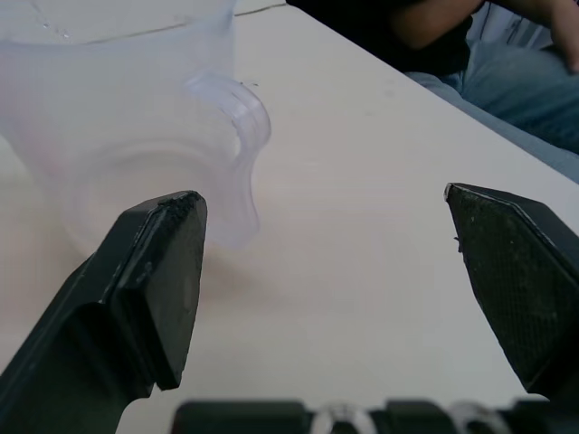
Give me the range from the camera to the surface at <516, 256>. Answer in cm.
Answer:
Around 6.8 centimeters
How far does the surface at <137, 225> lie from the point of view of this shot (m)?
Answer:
Around 0.069 meters
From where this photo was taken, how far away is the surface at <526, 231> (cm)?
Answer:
Around 6.7 centimeters
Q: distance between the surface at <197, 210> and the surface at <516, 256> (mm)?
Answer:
Around 71 millimeters
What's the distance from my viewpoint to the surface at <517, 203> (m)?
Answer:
Around 0.074 meters
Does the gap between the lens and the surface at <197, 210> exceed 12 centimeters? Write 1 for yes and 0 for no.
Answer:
0
